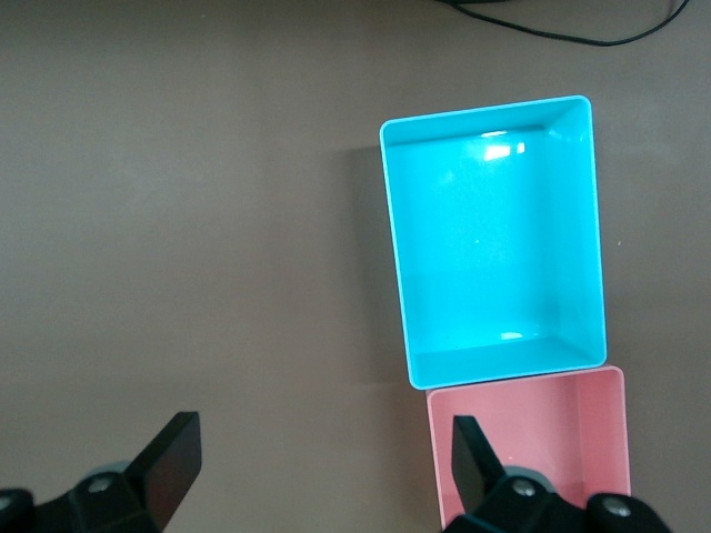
Question: Is the point at (x=429, y=46) more than 370 mm from where the picture was taken? Reply YES or NO.
Answer: YES

Question: Is the point at (x=181, y=62) more than 300 mm from where the picture was taken? Reply YES or NO.
Answer: YES

Question: Is the point at (x=366, y=495) more than 300 mm from where the picture was taken? Reply YES or NO.
Answer: YES

